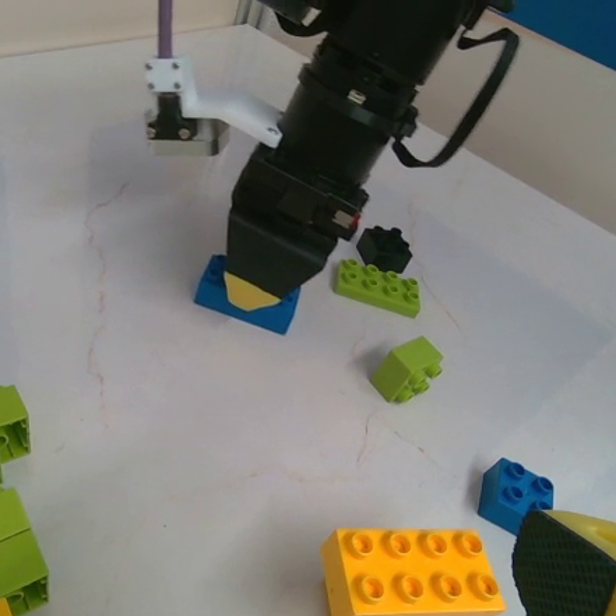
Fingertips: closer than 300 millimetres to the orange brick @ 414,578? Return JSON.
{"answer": true}
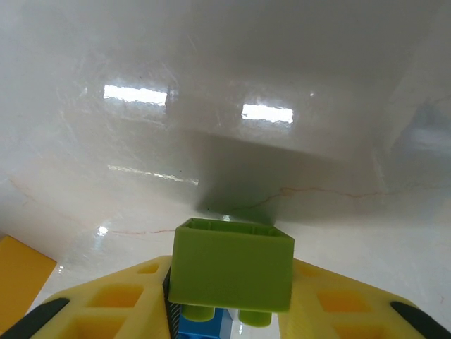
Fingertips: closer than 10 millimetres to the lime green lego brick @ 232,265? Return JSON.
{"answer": false}
